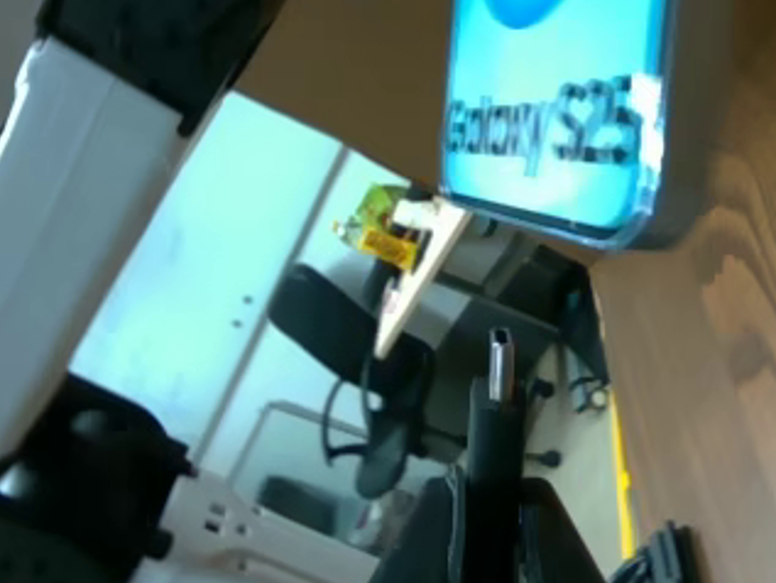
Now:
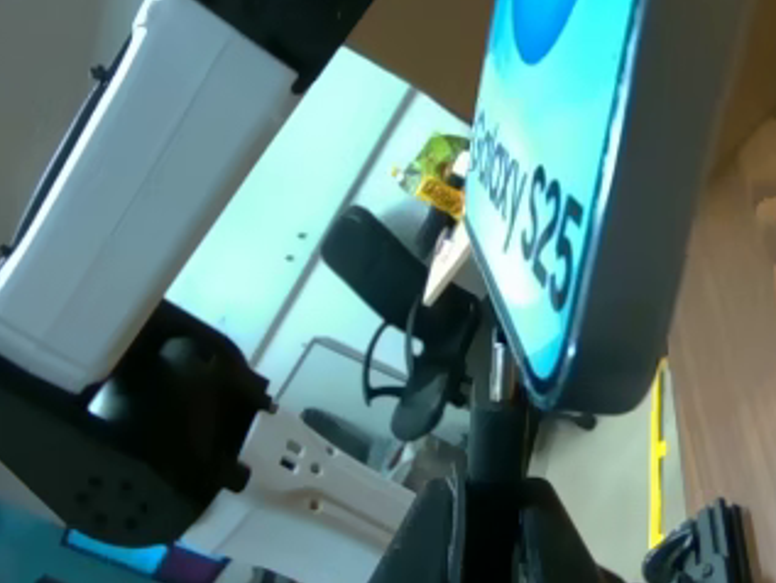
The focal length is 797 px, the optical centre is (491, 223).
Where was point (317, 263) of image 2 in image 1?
[265, 325]
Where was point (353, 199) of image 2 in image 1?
[297, 258]
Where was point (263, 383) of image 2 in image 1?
[181, 447]
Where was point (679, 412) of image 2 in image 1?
[629, 445]
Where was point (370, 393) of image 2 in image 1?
[331, 453]
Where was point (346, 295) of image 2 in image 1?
[297, 354]
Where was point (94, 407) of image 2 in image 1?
[3, 487]
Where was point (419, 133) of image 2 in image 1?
[357, 187]
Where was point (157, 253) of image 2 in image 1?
[51, 331]
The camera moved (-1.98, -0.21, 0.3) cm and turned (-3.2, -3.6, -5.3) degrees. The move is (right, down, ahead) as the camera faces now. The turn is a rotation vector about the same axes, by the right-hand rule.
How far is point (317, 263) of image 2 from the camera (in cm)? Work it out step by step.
In image 1: (265, 325)
Lens distortion: small
Corrected for the turn = (265, 325) rotated by (3.2, 3.6, 5.3) degrees = (313, 260)
Parallax in x = 313 - 317 = -4 px, too small to triangulate
Estimated depth ≈ 301.1 cm
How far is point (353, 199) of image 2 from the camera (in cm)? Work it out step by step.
In image 1: (297, 258)
Lens distortion: small
Corrected for the turn = (297, 258) rotated by (3.2, 3.6, 5.3) degrees = (349, 198)
Parallax in x = 349 - 353 = -4 px, too small to triangulate
Estimated depth ≈ 284.7 cm
